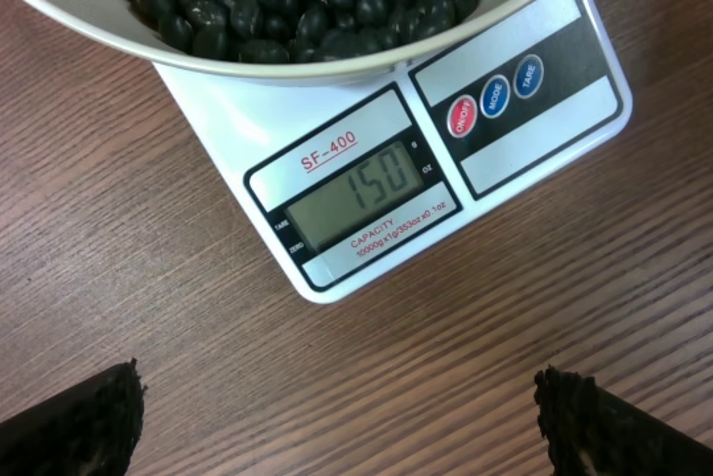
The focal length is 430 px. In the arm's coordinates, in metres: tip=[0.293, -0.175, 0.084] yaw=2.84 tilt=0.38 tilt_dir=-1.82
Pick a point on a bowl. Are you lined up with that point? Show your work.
Bowl: pixel (119, 32)
Spot straight below the gripper: (353, 299)
Offset right in the image ≈ -0.046 m
Offset up in the image ≈ 0.075 m
Image right, in the arm's axes = (cos(yaw), sin(yaw)) = (cos(2.84), sin(2.84)) = (-0.955, 0.297)
Image up, in the arm's axes = (-sin(yaw), cos(yaw)) = (-0.297, -0.955)
Move = offset right × image right + offset up × image up = -0.046 × (-0.955, 0.297) + 0.075 × (-0.297, -0.955) = (0.022, -0.085) m
Goal = tip + move = (0.293, -0.175) + (0.022, -0.085) = (0.315, -0.260) m
Length of the move = √(0.022² + (-0.085)²) = 0.088 m
Lined up (within 0.02 m)? 0.088 ≥ 0.02, so no
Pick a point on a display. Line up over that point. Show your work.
Display: pixel (347, 200)
Spot straight below the gripper: (353, 299)
Offset right in the image ≈ -0.003 m
Offset up in the image ≈ 0.043 m
Image right, in the arm's axes = (cos(yaw), sin(yaw)) = (cos(2.84), sin(2.84)) = (-0.955, 0.297)
Image up, in the arm's axes = (-sin(yaw), cos(yaw)) = (-0.297, -0.955)
Move = offset right × image right + offset up × image up = -0.003 × (-0.955, 0.297) + 0.043 × (-0.297, -0.955) = (-0.010, -0.042) m
Goal = tip + move = (0.293, -0.175) + (-0.010, -0.042) = (0.283, -0.217) m
Length of the move = √((-0.010)² + (-0.042)²) = 0.043 m
Lined up before moving (within 0.02 m)? 0.043 ≥ 0.02, so no
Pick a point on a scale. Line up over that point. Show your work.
Scale: pixel (363, 165)
Spot straight below the gripper: (353, 299)
Offset right in the image ≈ 0.003 m
Offset up in the image ≈ 0.057 m
Image right, in the arm's axes = (cos(yaw), sin(yaw)) = (cos(2.84), sin(2.84)) = (-0.955, 0.297)
Image up, in the arm's axes = (-sin(yaw), cos(yaw)) = (-0.297, -0.955)
Move = offset right × image right + offset up × image up = 0.003 × (-0.955, 0.297) + 0.057 × (-0.297, -0.955) = (-0.020, -0.054) m
Goal = tip + move = (0.293, -0.175) + (-0.020, -0.054) = (0.273, -0.229) m
Length of the move = √((-0.020)² + (-0.054)²) = 0.058 m
Lined up before moving (within 0.02 m)? 0.058 ≥ 0.02, so no
